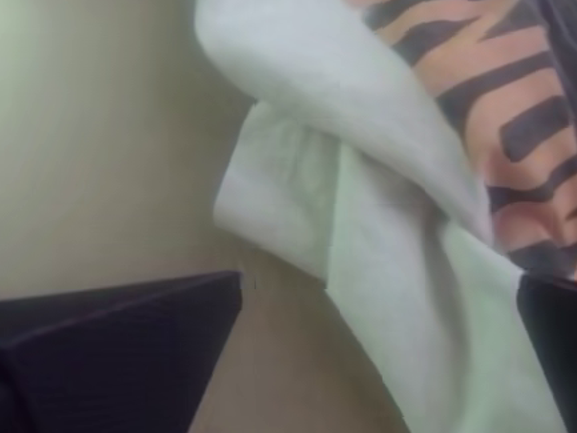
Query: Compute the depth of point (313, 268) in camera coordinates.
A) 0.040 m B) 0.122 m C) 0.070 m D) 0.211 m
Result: D) 0.211 m
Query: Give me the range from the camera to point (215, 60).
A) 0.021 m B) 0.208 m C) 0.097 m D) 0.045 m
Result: B) 0.208 m
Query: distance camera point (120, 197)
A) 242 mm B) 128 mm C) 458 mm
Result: A) 242 mm
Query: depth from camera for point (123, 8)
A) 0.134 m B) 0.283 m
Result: B) 0.283 m
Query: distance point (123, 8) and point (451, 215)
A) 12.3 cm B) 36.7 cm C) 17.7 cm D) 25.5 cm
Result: D) 25.5 cm
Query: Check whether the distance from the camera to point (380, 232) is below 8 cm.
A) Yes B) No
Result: B) No
